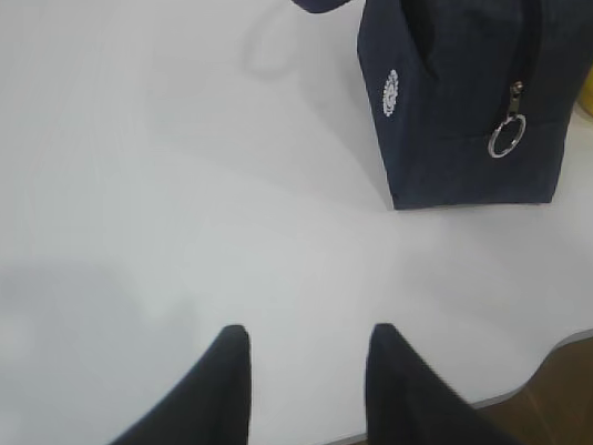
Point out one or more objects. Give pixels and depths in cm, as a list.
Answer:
- white table [143, 193]: 45.0 cm

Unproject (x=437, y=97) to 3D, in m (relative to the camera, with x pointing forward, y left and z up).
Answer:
(0.329, -0.085, 0.075)

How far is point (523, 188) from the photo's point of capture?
39.9cm

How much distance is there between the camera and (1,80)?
1.797ft

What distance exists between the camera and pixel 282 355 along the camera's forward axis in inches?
14.18

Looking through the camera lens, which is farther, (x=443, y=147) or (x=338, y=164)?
(x=338, y=164)

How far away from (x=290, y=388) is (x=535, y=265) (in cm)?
19.4

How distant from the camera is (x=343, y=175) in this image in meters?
0.451

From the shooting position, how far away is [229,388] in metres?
0.090

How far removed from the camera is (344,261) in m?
0.401

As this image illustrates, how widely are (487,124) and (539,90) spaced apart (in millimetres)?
34

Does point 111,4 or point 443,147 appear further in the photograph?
point 111,4

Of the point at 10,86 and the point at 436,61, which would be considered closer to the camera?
the point at 436,61

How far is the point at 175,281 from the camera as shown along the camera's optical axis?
39.8 centimetres

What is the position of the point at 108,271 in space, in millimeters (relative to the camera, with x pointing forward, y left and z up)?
(407, 140, -36)

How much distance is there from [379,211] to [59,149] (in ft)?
0.942

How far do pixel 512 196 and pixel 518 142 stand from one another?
6.3 cm

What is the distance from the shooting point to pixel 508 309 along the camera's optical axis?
1.219ft
